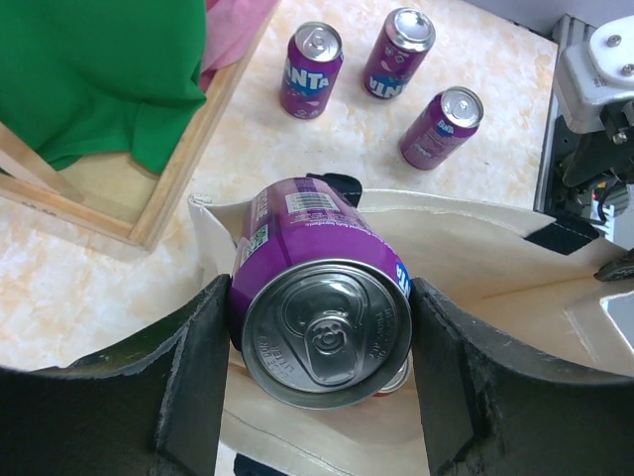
Prompt: which of the point at (61, 274) and the point at (181, 312) does the camera see from farther away
Tell me briefly.
Response: Farther: the point at (61, 274)

Prompt: which of the point at (479, 39) and the point at (32, 58) does the camera see from farther away
Tell me briefly.
Response: Farther: the point at (479, 39)

Prompt: which of the point at (444, 79) and the point at (524, 17) does the camera see from farther away
Tell me briefly.
Response: Farther: the point at (524, 17)

Prompt: What distance is the point at (207, 226) from the camera at? Tell me briefly.
Response: The camera is 8.8 inches from the point at (207, 226).

Prompt: Tell me the distance between the point at (479, 39) and the point at (524, 17). Tell me briefly.
Response: roughly 5.8 inches

